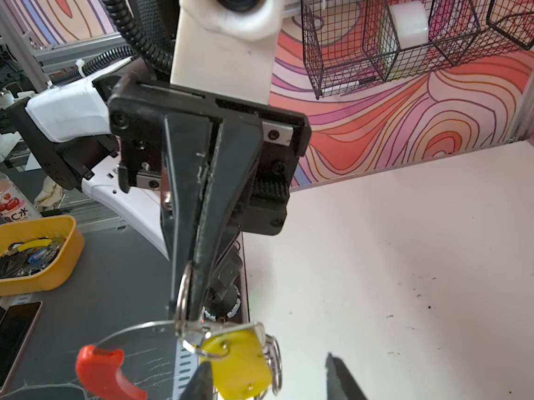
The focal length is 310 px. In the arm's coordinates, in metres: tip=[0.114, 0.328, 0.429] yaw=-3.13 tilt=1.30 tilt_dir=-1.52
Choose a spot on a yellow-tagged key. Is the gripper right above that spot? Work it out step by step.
Yellow-tagged key: at (240, 366)
Where the gripper would land: below the image
Gap right in the image ≈ -0.011 m
Gap up in the image ≈ 0.012 m
Image right, in the arm's axes = (cos(yaw), sin(yaw)) = (cos(-3.13), sin(-3.13)) = (-1.000, -0.012)
Image up, in the arm's axes = (-sin(yaw), cos(yaw)) = (0.012, -1.000)
Move = gap right · image right + gap up · image up = -0.011 · (-1.000, -0.012) + 0.012 · (0.012, -1.000) = (0.011, -0.012) m
Goal = tip + move = (0.114, 0.328) + (0.011, -0.012) = (0.125, 0.316) m
Distance to move = √(0.011² + (-0.012)²) = 0.016 m
Lined up (within 0.02 m)? 0.016 < 0.02, so yes
